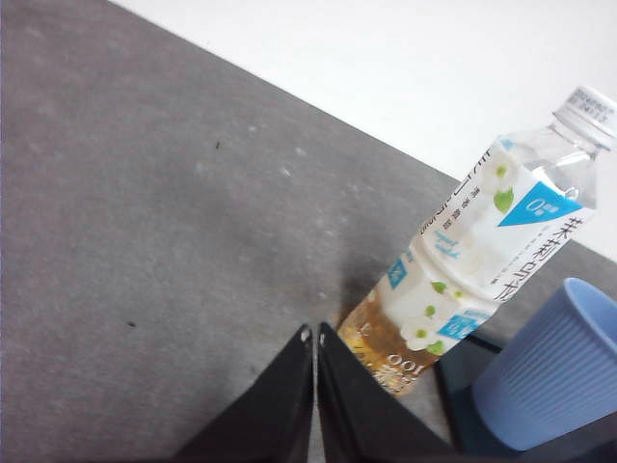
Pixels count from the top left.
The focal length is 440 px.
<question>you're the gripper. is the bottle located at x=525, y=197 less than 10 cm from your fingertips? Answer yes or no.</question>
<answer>No</answer>
